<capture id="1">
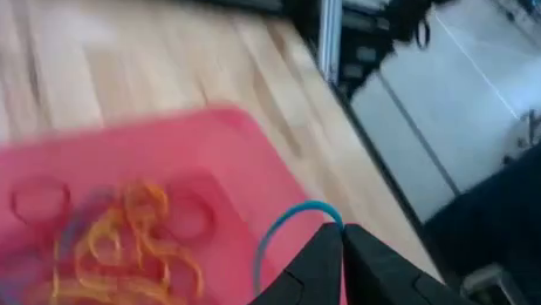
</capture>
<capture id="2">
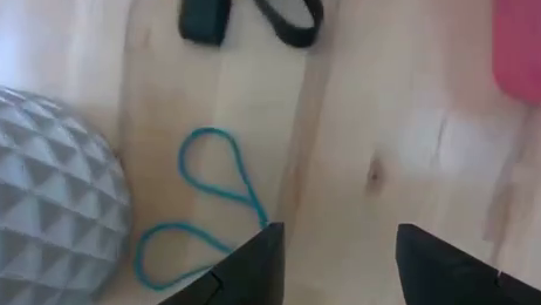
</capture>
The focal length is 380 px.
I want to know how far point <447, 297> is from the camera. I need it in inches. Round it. 3
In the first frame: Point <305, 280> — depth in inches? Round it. 3
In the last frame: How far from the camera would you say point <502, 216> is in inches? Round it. 7
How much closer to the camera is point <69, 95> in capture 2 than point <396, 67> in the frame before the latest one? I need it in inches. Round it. 88
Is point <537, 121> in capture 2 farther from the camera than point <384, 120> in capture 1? No
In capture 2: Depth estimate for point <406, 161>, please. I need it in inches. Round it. 8
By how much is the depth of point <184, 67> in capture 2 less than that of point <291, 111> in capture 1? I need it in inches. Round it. 8
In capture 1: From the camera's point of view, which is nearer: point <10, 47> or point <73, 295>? point <73, 295>
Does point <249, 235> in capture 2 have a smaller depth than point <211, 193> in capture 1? Yes
